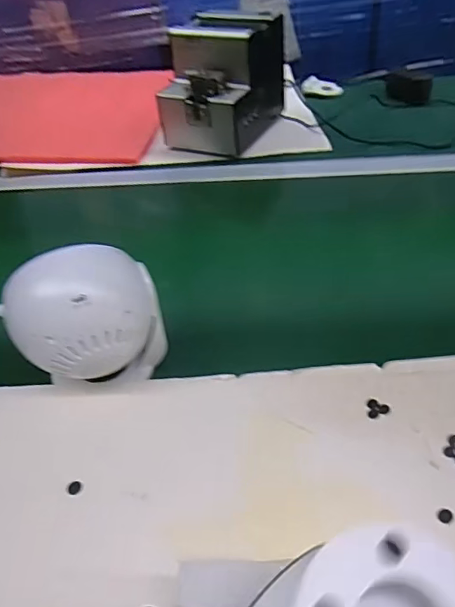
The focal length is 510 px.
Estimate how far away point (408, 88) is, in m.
0.866
